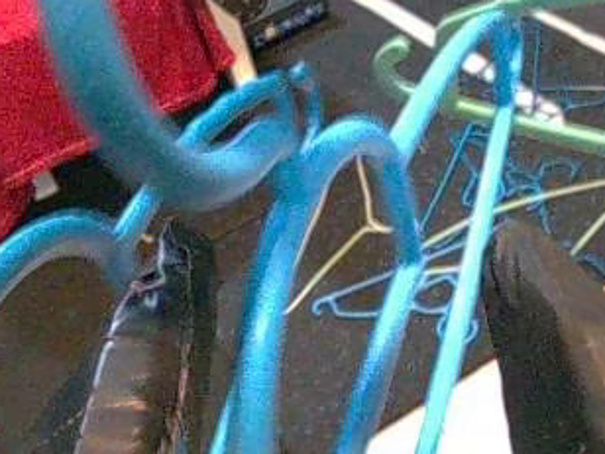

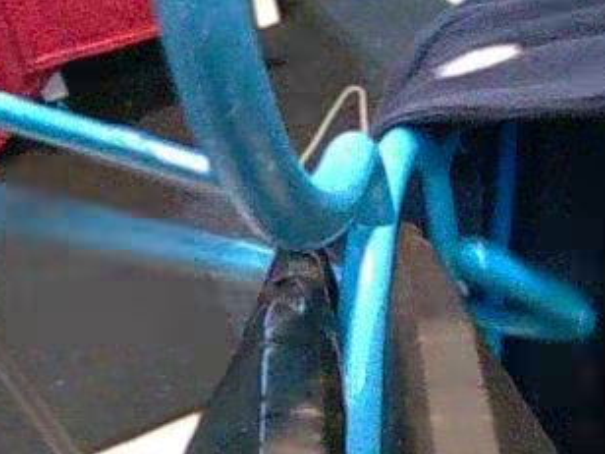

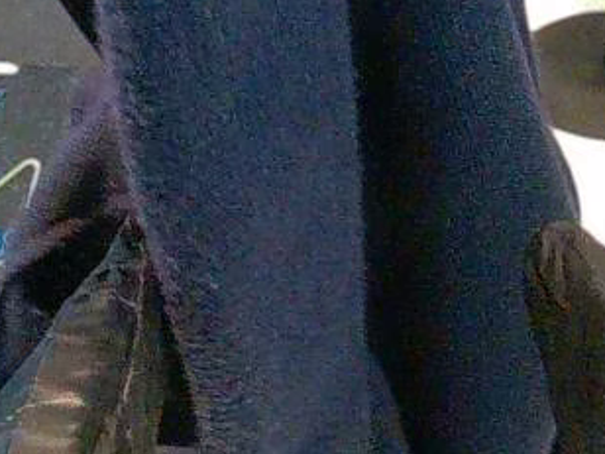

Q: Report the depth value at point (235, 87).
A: 7.9 centimeters
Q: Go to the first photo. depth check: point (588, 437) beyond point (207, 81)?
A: No
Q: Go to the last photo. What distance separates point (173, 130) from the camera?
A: 7.7 centimeters
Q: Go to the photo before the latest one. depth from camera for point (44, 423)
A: 71.3 centimeters
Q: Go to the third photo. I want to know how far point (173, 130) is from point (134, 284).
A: 2.0 centimeters
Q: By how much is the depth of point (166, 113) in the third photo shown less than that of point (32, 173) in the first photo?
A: 112.1 centimeters
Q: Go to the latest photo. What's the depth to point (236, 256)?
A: 8.6 centimeters
